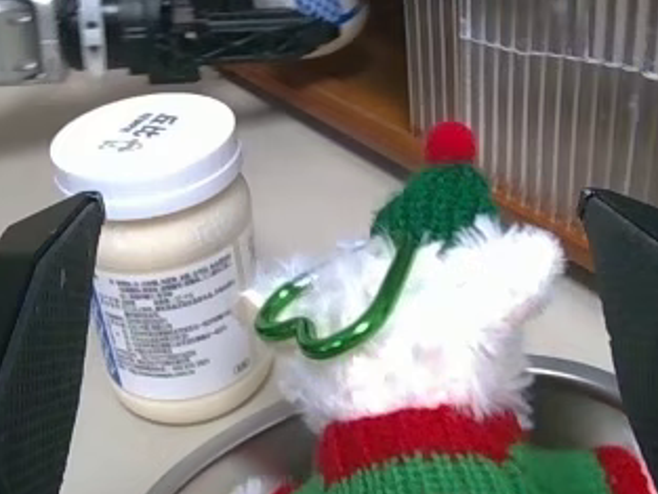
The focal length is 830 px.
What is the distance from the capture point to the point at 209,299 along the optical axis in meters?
0.262

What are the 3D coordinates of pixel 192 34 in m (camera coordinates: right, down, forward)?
(-0.065, -0.101, 0.388)

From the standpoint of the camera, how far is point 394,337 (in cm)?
18.0

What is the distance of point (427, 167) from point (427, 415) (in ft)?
0.218

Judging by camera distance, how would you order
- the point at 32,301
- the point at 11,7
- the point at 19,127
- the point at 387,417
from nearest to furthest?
the point at 32,301 < the point at 387,417 < the point at 11,7 < the point at 19,127

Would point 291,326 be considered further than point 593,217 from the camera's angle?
Yes

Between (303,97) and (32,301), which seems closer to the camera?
(32,301)

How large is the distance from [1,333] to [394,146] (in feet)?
1.036

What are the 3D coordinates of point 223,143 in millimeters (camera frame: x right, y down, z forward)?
(-32, -31, 249)

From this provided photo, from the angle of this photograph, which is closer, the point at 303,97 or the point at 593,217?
the point at 593,217

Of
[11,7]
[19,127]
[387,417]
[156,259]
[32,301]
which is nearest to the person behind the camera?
[32,301]

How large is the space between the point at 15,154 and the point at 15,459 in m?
0.399

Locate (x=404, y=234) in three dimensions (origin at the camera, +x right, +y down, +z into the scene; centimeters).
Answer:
(1.8, -0.3, 19.9)

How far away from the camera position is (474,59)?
0.319 meters

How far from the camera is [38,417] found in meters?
0.081

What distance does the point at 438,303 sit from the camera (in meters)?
0.184

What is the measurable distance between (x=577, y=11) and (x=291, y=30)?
163mm

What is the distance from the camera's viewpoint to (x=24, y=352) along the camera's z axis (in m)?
0.077

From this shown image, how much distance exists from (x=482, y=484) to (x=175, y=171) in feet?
0.401

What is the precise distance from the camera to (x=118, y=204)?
0.781ft

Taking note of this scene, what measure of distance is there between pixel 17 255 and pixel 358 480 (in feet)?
0.362

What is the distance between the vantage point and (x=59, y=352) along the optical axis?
3.51 inches

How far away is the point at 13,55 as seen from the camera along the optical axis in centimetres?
38.0
